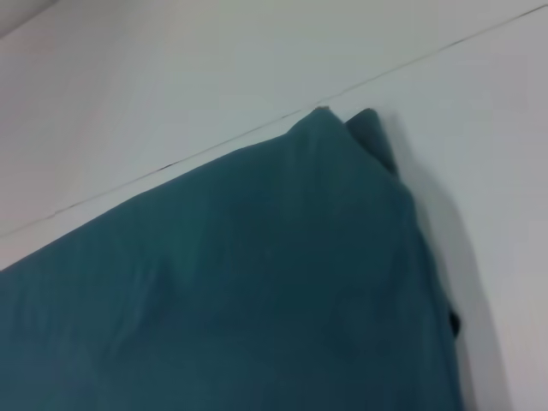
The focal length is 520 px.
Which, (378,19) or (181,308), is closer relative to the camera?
(181,308)

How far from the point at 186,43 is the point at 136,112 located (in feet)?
0.332

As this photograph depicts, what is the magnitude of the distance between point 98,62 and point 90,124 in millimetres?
143

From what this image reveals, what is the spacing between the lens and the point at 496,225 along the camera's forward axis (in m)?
0.251

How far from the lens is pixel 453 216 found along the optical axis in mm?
266

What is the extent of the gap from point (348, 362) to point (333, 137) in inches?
4.94

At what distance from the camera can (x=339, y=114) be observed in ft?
1.194

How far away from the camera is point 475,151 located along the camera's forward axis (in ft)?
0.930

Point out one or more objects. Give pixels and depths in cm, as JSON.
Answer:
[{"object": "shirt", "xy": [258, 292], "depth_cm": 28.3}]

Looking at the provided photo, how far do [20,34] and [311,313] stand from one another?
93.2 cm

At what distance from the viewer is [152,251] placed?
340 millimetres

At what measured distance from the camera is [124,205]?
1.208 ft

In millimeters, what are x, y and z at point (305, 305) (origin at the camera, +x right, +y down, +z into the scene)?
(13, 49, 264)

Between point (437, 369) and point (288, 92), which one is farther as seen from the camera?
point (288, 92)

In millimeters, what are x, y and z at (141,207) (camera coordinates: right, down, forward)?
(-94, 0, 356)

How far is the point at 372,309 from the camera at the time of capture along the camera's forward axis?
24.2 centimetres

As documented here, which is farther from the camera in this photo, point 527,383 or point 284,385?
point 284,385

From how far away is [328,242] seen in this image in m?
0.272
